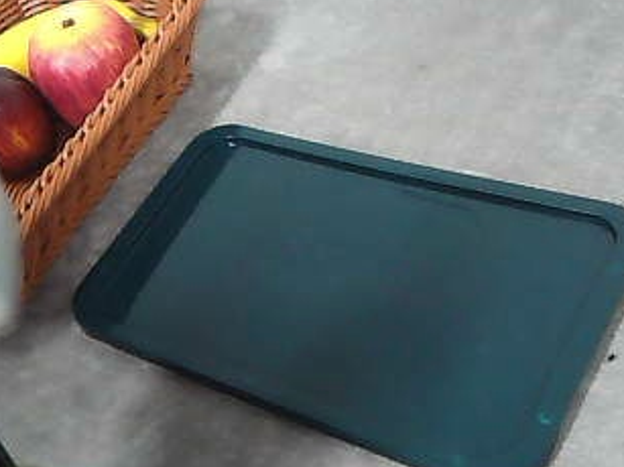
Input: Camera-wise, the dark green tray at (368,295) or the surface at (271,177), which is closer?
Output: the dark green tray at (368,295)
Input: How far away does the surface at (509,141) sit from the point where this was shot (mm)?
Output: 516 millimeters
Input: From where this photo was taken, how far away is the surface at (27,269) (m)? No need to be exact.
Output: 0.50 meters
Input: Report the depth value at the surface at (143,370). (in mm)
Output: 466 millimeters
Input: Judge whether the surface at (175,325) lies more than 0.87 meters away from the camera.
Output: no
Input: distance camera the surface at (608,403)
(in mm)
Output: 399 millimeters
